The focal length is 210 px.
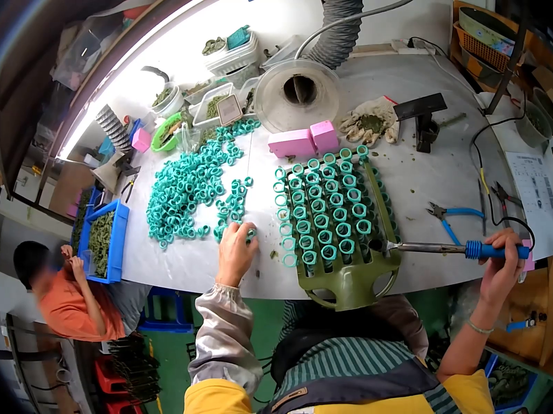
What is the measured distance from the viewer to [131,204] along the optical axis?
835mm

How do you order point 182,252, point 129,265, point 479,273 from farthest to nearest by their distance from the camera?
point 129,265, point 182,252, point 479,273

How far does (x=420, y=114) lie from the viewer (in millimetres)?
394

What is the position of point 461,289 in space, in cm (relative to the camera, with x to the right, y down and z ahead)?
(83.0, 36.0, 63.0)

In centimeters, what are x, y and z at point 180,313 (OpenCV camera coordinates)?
(-63.4, 68.5, 115.9)

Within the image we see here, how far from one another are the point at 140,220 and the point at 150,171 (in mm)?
245

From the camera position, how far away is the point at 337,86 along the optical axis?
43.1cm

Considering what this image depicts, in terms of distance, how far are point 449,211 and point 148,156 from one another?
121.4 cm

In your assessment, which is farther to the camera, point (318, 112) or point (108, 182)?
point (108, 182)

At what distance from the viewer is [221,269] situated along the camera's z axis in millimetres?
404

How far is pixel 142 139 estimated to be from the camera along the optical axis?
905 millimetres

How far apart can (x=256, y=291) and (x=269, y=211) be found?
7.79 inches

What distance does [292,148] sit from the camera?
0.56 metres

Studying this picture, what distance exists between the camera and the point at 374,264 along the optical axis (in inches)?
13.60

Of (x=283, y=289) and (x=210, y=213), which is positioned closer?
(x=283, y=289)

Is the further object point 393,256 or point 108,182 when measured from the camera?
point 108,182

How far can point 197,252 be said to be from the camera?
22.67 inches

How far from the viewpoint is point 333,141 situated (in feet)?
1.62

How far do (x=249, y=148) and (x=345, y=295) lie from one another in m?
0.50

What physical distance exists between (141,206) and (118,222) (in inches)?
5.24

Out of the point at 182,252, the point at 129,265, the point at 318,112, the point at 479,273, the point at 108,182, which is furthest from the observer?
the point at 108,182

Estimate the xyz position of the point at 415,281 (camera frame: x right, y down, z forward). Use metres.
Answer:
(0.278, 0.148, 0.341)

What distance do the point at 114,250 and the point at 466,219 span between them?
117.0 cm
